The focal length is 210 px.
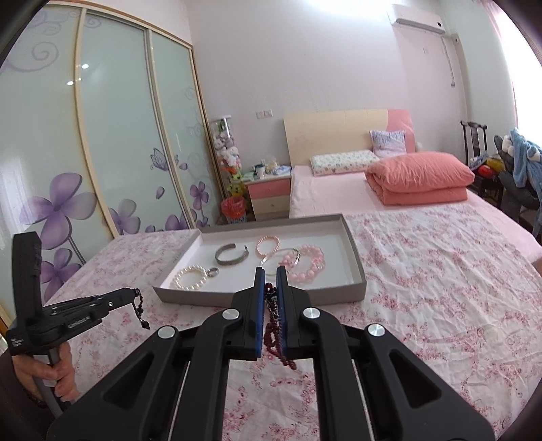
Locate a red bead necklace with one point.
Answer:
(274, 335)

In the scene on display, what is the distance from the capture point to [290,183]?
6.628 ft

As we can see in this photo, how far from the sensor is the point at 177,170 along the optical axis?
162.6 centimetres

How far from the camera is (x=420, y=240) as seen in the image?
12.49 inches

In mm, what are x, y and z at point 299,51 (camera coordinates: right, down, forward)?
(306, -1822, 1701)

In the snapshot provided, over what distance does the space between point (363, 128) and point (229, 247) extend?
211.1 centimetres

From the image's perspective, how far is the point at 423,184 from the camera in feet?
3.10

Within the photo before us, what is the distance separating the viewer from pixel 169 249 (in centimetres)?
47.6

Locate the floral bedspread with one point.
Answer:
[440,288]

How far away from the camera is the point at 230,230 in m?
0.46

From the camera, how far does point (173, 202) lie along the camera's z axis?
159.0 cm

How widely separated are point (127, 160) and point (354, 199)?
4.918ft

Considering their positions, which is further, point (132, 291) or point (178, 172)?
point (178, 172)

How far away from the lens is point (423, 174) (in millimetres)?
944

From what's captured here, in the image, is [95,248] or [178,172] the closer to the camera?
[95,248]

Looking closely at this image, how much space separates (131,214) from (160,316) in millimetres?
1115

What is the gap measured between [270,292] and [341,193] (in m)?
1.38

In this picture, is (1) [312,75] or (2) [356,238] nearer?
(2) [356,238]

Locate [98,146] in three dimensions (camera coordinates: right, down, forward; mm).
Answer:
(-990, -426, 838)
